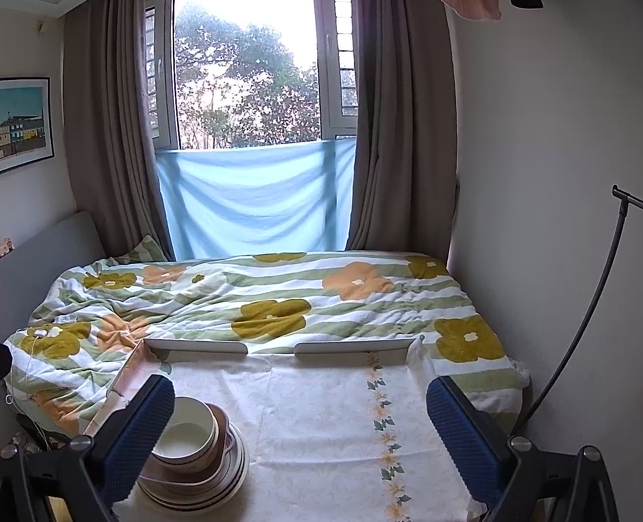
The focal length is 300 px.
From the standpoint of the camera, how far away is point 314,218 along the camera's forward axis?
1.814 m

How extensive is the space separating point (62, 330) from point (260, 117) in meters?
1.617

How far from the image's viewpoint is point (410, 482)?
0.344 m

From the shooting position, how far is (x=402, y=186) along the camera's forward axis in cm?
169.5

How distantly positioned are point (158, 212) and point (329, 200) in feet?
3.466

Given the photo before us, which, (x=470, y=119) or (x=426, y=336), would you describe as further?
(x=470, y=119)

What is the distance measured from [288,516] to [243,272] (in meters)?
1.132

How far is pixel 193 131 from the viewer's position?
1.725 m

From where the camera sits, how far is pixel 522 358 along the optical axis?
3.038ft

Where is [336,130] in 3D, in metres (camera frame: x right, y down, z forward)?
(0.101, -0.823, 1.759)

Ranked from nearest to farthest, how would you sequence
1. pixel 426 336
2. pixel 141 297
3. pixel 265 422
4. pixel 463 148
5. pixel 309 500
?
pixel 309 500 < pixel 265 422 < pixel 426 336 < pixel 141 297 < pixel 463 148

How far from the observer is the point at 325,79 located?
1.661 m

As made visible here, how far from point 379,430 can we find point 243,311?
75.8 cm

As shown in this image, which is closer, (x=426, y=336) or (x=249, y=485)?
(x=249, y=485)

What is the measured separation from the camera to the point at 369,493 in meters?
0.333

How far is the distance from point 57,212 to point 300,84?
1.743 metres

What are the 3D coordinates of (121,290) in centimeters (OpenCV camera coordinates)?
(-87.9, 10.9, 111.3)

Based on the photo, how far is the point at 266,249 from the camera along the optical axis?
1.811m

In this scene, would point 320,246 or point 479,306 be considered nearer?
point 479,306

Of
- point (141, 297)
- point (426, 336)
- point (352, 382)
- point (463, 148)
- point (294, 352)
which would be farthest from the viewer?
point (463, 148)

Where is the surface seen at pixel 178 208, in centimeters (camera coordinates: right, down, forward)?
(-87.8, -34.5, 170.7)

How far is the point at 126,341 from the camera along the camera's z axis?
90.3 cm

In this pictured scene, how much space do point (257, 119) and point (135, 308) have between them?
1.350 m
